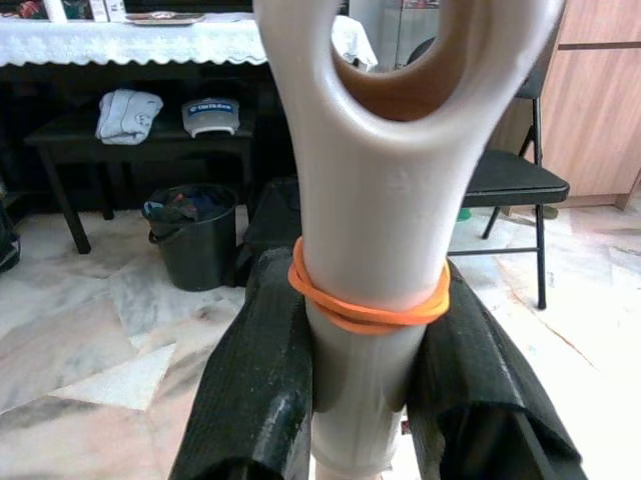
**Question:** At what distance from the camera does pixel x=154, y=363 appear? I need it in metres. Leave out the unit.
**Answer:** 1.082

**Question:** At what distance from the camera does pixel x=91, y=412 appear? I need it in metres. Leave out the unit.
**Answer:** 0.964

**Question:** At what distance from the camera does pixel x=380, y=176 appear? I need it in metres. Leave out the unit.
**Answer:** 0.062

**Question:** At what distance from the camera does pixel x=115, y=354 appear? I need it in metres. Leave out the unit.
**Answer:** 1.104

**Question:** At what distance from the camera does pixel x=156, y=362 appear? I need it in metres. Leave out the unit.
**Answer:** 1.085

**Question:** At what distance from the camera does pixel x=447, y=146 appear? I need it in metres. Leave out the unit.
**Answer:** 0.062

